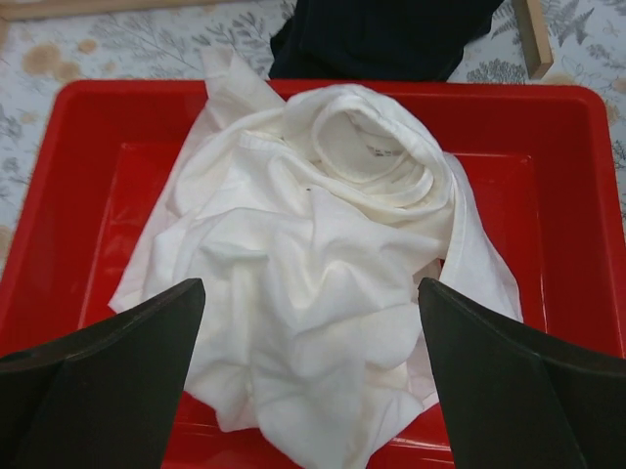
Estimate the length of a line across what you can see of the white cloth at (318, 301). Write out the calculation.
Actual span ≈ 21.3 cm
Edge pixels: (268, 437), (394, 101)
Apparent span = √((394 − 268)² + (437 − 101)²) = 359 px
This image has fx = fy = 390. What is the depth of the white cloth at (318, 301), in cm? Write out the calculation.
Distance = focal length × actual span ÷ apparent span = 390 × 21.3 ÷ 359 = 23.1 cm
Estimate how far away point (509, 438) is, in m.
0.080
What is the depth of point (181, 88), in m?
0.314
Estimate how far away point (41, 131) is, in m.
0.409
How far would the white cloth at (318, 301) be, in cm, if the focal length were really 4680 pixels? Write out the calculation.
Distance = focal length × actual span ÷ apparent span = 4680 × 21.3 ÷ 359 = 277.7 cm
